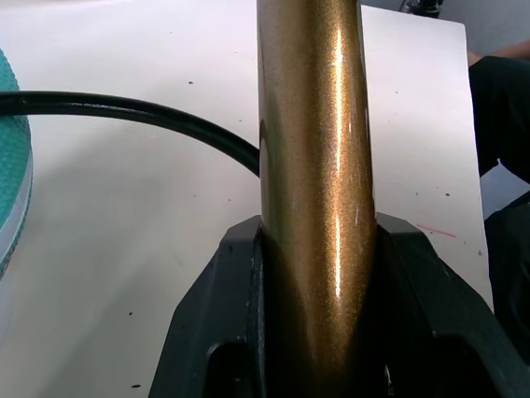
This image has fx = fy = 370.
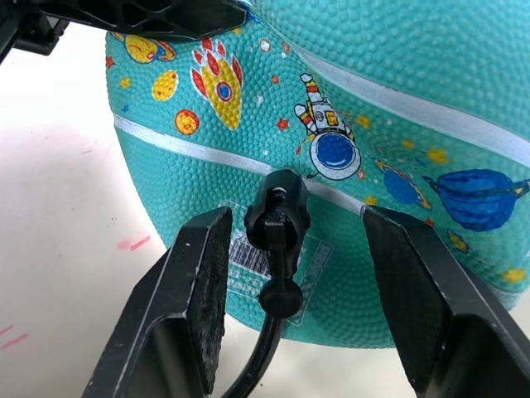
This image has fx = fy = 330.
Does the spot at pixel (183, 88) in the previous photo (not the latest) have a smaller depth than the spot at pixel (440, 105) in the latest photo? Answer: No.
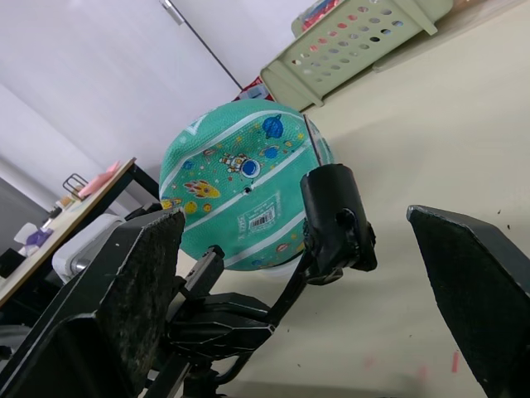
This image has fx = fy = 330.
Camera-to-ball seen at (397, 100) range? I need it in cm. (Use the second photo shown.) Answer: 7.0
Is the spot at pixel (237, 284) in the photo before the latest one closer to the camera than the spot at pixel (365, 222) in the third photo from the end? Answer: No.
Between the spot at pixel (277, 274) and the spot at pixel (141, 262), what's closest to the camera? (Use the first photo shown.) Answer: spot at pixel (277, 274)
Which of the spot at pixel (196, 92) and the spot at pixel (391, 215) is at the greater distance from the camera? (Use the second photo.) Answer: spot at pixel (196, 92)
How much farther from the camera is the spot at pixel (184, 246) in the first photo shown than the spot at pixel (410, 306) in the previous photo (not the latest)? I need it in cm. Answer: 11.0
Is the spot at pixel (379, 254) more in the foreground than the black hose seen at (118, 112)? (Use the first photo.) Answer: Yes.
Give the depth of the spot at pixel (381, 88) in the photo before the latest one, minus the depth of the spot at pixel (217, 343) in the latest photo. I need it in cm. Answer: -11.3
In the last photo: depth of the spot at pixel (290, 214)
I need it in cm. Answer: 26.8
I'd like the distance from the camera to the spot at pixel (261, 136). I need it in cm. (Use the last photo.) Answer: 26.9
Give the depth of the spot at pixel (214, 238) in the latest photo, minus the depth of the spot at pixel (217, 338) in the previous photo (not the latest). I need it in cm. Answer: 22.8
